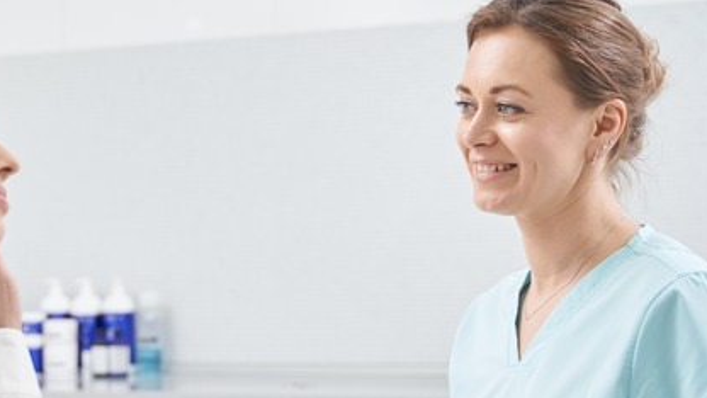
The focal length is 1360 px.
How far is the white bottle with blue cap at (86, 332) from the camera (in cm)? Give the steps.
Edge pixels: (86, 277), (86, 384)
Real size ≈ 25.3 cm
Apparent size = 384 - 277 = 107 px
Depth = focal length * real size / apparent size = 1360 * 25.3 / 107 = 321.6 cm
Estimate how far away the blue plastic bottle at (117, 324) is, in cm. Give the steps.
Edge pixels: (119, 279), (119, 380)
Real size ≈ 23.7 cm
Apparent size = 380 - 279 = 101 px
Depth = focal length * real size / apparent size = 1360 * 23.7 / 101 = 319.1 cm
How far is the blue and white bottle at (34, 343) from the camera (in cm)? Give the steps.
Edge pixels: (42, 313), (41, 383)
Real size ≈ 16.4 cm
Apparent size = sqrt((42 - 41)^2 + (383 - 313)^2) = 70 px
Depth = focal length * real size / apparent size = 1360 * 16.4 / 70 = 318.6 cm
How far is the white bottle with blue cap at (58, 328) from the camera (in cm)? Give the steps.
Edge pixels: (57, 279), (61, 392)
Real size ≈ 26.1 cm
Apparent size = sqrt((61 - 57)^2 + (392 - 279)^2) = 113 px
Depth = focal length * real size / apparent size = 1360 * 26.1 / 113 = 314.1 cm
